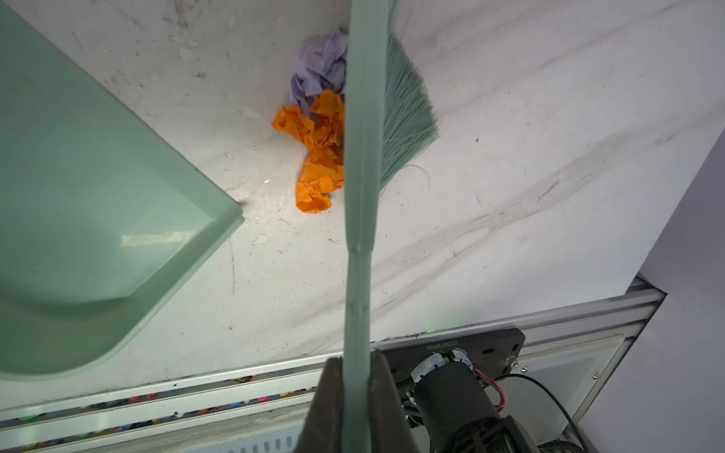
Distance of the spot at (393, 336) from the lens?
258 millimetres
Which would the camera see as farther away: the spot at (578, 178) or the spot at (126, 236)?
the spot at (578, 178)
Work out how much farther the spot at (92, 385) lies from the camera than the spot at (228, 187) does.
35 millimetres
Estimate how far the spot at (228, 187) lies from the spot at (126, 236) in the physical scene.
63 millimetres
